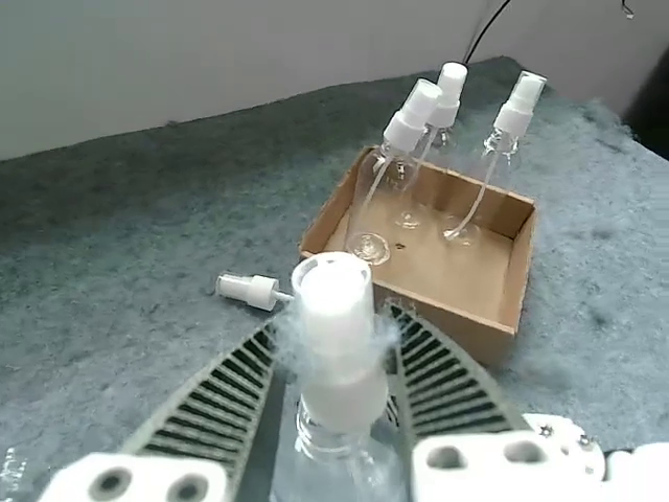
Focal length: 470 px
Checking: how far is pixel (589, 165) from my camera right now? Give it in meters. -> Measured from the camera, pixel (589, 165) is 0.525 m away.
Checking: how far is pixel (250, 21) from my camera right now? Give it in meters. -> Measured from the camera, pixel (250, 21) is 0.459 m away.
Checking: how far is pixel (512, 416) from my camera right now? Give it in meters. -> Measured from the camera, pixel (512, 416) is 0.086 m away.
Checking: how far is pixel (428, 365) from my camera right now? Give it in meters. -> Measured from the camera, pixel (428, 365) is 0.103 m away.
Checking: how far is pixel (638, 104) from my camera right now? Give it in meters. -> Measured from the camera, pixel (638, 104) is 1.083 m away.
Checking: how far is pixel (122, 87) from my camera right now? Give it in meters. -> Measured from the camera, pixel (122, 87) is 0.436 m away.
